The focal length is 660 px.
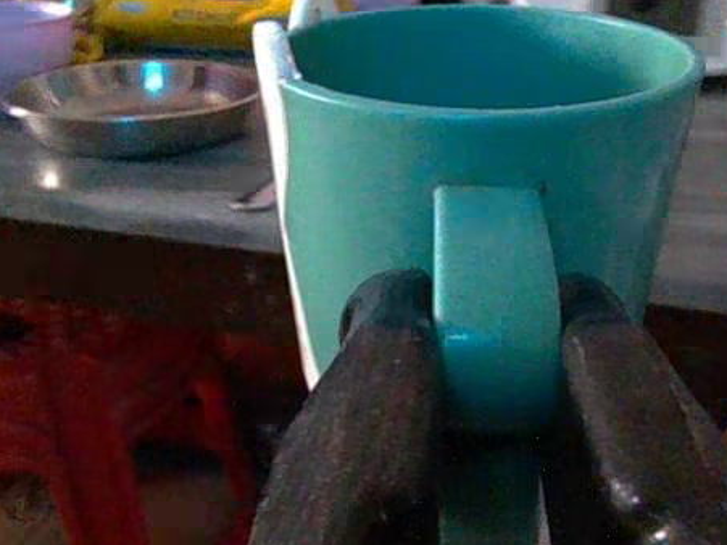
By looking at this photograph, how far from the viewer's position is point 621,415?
2.44 inches

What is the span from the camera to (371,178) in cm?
9.8

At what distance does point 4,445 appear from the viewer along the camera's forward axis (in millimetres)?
610

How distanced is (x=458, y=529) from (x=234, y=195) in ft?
0.935

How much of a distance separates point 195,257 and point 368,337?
0.902 feet

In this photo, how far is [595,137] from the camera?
9.0 cm

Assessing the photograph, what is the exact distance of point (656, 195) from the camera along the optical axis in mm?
107

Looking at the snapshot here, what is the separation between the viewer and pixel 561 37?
159mm

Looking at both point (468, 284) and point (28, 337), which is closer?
point (468, 284)

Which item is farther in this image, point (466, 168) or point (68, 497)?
point (68, 497)

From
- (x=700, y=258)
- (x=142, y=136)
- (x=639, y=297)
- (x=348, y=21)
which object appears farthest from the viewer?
(x=142, y=136)

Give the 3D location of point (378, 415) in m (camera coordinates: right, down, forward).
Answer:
(0.001, 0.014, 0.063)

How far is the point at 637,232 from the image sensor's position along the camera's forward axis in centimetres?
10.8

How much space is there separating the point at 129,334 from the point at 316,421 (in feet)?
2.190

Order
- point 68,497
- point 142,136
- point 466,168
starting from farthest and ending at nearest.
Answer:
1. point 68,497
2. point 142,136
3. point 466,168

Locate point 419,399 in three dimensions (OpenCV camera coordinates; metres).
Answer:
(0.006, 0.013, 0.066)

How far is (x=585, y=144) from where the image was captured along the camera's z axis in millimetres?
90

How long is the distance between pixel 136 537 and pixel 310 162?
2.391 feet

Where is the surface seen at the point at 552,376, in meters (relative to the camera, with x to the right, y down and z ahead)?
(0.022, 0.012, 0.073)

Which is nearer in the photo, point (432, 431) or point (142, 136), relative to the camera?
point (432, 431)

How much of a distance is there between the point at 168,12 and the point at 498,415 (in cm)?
62.7

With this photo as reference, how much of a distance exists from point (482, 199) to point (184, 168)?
0.326 m

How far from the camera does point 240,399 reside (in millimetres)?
955
